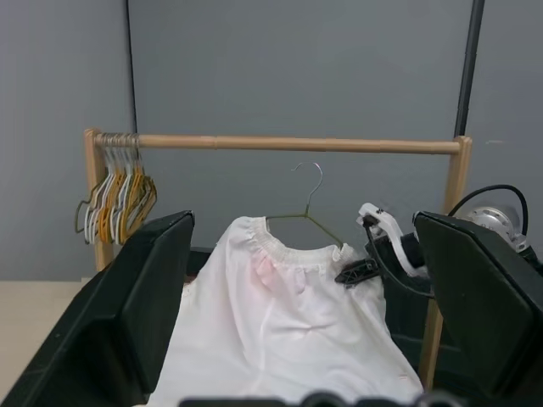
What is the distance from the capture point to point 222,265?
1.736 ft

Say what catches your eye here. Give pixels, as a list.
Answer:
- wire hanger (307, 214)

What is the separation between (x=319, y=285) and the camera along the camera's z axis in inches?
20.29

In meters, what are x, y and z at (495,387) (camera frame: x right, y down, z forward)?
(0.046, 0.038, 0.068)

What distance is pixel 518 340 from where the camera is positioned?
0.200ft

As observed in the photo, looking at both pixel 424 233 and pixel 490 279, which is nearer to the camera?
pixel 490 279

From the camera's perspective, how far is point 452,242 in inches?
3.32

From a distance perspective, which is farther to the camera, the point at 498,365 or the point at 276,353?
the point at 276,353

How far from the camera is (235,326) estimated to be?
49.5cm

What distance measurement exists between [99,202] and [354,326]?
50.9 cm

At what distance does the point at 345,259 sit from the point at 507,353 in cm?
45.1

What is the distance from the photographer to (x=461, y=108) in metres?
1.22

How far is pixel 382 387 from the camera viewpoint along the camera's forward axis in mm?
430

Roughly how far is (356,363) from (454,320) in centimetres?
42.5

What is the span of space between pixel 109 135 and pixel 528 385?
2.406 feet

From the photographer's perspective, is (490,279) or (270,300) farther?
(270,300)

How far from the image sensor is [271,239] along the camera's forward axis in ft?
1.75

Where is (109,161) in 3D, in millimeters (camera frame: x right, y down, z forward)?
(-331, -92, 694)
